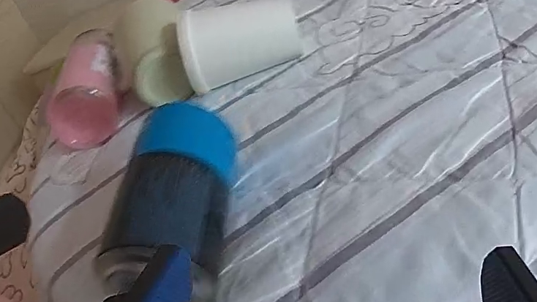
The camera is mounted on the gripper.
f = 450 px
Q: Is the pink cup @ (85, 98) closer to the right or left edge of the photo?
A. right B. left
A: B
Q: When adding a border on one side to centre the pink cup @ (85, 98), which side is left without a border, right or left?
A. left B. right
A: B
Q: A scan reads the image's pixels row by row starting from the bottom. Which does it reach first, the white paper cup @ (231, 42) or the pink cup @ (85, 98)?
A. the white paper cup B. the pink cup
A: B
